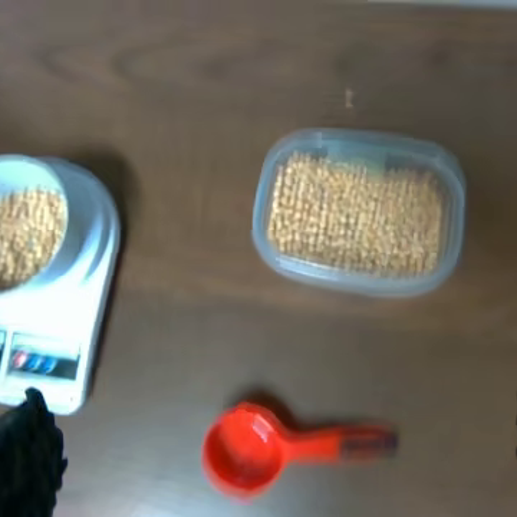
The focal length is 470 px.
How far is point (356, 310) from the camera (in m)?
0.415
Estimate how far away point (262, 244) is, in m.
0.364
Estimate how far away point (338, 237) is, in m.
0.384
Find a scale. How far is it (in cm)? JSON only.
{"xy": [12, 338], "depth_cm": 41.7}
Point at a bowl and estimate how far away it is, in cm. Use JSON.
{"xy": [382, 151], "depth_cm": 37.9}
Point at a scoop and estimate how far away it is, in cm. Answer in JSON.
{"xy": [252, 445], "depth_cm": 37.5}
